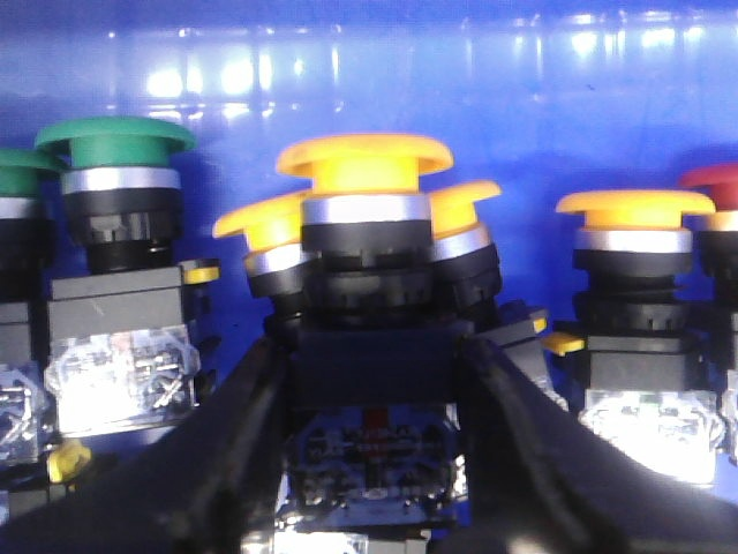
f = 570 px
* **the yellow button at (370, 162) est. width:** 0.012 m.
